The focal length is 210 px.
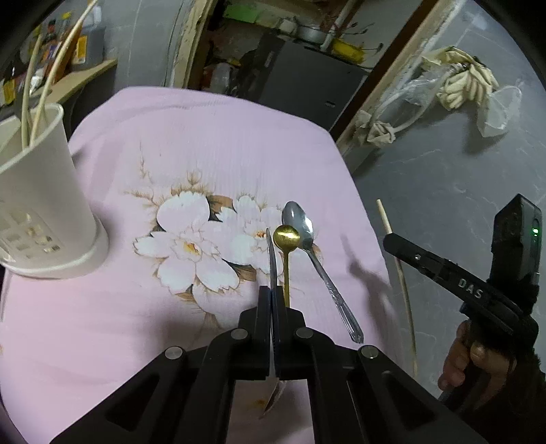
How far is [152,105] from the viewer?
24.7cm

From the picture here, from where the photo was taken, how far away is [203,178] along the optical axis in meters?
0.220

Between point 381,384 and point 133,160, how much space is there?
0.277 metres

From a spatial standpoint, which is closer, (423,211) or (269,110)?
(269,110)

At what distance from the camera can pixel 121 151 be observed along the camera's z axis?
0.624ft

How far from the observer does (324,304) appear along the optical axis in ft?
0.646

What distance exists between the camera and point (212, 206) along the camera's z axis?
0.202m

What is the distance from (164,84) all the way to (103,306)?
2.273 ft

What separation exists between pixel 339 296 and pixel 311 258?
5.1cm

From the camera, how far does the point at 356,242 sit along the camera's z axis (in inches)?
10.56

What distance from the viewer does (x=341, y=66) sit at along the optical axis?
766 millimetres

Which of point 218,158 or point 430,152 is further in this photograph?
point 430,152

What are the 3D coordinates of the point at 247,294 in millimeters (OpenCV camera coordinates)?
(-18, 47, 173)

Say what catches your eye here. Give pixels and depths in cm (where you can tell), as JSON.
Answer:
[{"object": "thin silver utensil", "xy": [271, 260], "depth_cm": 20.1}, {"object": "gold spoon", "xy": [287, 239]}, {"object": "silver spoon", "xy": [307, 239], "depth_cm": 23.2}, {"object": "white utensil holder", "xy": [44, 191]}, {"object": "pink flowered cloth", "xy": [212, 143], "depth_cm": 25.2}]

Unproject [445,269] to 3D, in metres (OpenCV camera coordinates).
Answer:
(0.122, 0.022, 0.107)

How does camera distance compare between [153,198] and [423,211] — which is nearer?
[153,198]

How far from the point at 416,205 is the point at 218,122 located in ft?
2.248

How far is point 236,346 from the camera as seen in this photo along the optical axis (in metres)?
0.069
